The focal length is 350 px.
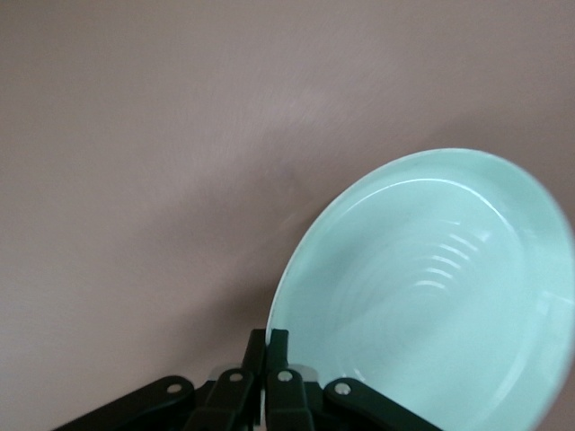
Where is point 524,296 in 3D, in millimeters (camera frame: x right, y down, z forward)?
(129, 43, 191)

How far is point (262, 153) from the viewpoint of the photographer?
0.189m

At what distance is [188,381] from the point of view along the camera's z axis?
0.374ft

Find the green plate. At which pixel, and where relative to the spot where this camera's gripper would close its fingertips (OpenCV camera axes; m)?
[431, 287], offset (0.085, -0.026, 0.018)

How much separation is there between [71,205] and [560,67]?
273 millimetres

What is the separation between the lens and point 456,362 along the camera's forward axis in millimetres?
193

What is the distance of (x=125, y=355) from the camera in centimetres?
20.8

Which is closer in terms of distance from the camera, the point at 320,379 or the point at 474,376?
the point at 320,379

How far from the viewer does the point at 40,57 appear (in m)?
0.180

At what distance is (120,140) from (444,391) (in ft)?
0.738

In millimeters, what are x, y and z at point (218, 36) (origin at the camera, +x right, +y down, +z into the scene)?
(-37, -95, 179)

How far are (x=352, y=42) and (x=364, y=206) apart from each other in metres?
0.087

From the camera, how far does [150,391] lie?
4.26 inches

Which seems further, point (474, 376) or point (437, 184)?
point (474, 376)

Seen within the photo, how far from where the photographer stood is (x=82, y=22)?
0.581 ft

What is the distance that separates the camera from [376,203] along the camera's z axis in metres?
0.165

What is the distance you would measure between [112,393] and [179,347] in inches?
2.09
